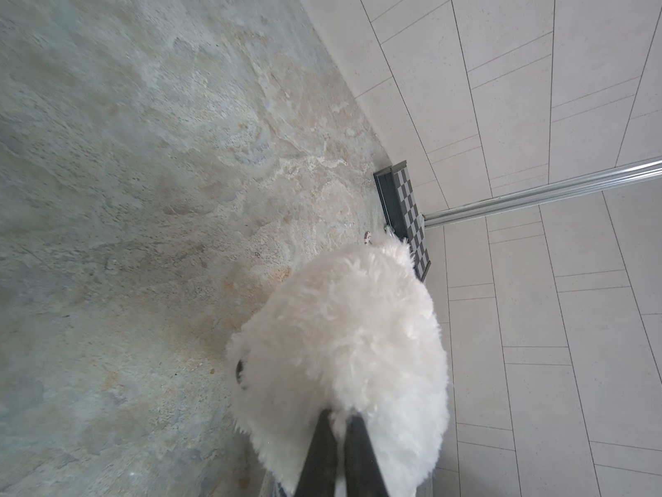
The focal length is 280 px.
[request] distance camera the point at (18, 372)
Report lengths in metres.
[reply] roughly 0.140 metres
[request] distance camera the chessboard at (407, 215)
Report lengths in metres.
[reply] roughly 0.600 metres
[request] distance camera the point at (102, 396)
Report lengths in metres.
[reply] roughly 0.164 metres
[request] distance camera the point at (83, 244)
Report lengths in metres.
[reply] roughly 0.172 metres
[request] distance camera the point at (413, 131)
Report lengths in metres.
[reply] roughly 0.652 metres
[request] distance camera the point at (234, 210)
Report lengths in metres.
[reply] roughly 0.268 metres
